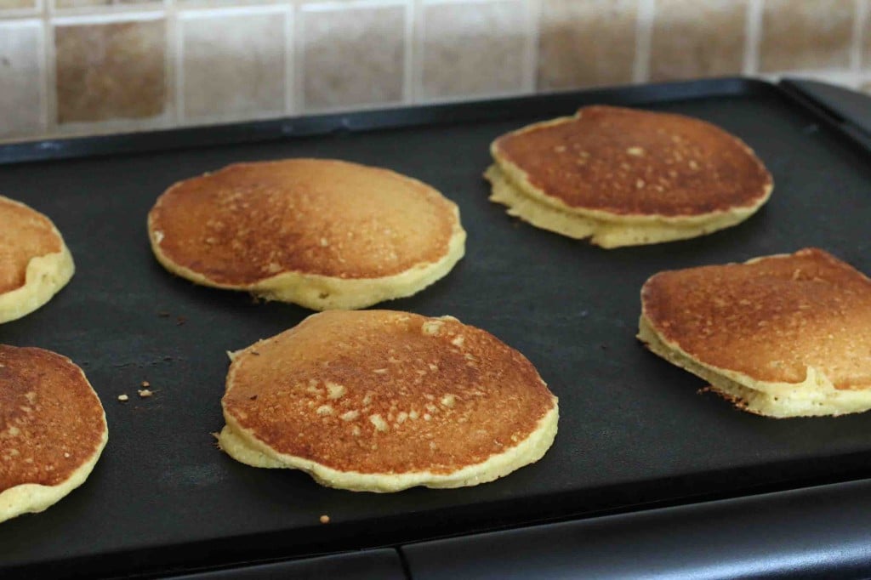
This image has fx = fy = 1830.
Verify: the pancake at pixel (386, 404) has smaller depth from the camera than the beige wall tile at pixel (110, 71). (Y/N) Y
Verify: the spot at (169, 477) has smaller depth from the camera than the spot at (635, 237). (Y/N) Y
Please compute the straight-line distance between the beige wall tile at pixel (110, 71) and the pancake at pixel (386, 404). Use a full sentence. The distance separating the beige wall tile at pixel (110, 71) and the pancake at pixel (386, 404) is roughly 30.8 centimeters.
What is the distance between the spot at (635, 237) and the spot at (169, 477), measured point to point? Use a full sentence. The 3D distance between the spot at (635, 237) and the spot at (169, 477) comes to 24.6 centimeters.
